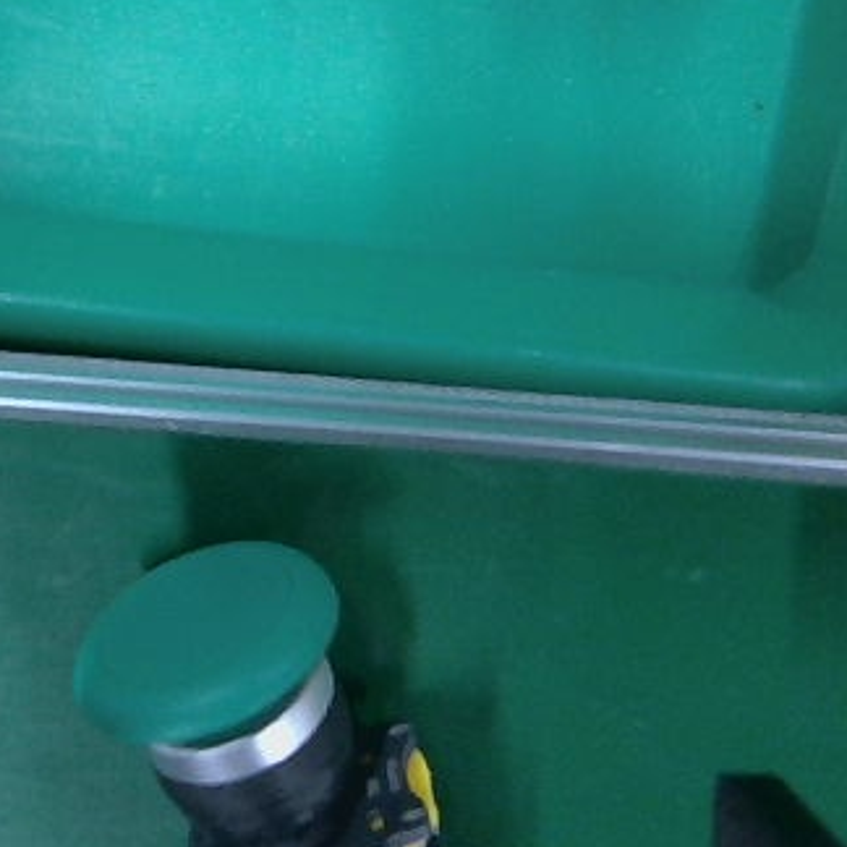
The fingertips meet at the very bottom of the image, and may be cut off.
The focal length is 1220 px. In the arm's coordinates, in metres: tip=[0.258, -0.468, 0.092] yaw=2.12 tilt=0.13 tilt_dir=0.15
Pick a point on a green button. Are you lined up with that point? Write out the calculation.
Green button: at (215, 639)
Going straight down, the gripper lands at: (333, 745)
Error right in the picture ≈ -0.017 m
Error up in the picture ≈ 0.015 m
Picture right, in the arm's axes = (cos(yaw), sin(yaw)) = (cos(2.12), sin(2.12)) = (-0.522, 0.853)
Picture up, in the arm's axes = (-sin(yaw), cos(yaw)) = (-0.853, -0.522)
Move = error right * picture right + error up * picture up = -0.017 * (-0.522, 0.853) + 0.015 * (-0.853, -0.522) = (-0.004, -0.022) m
Goal = tip + move = (0.258, -0.468) + (-0.004, -0.022) = (0.254, -0.490) m
Distance to move = sqrt((-0.004)^2 + (-0.022)^2) = 0.022 m
Lined up (within 0.02 m)? 0.022 >= 0.02, so no
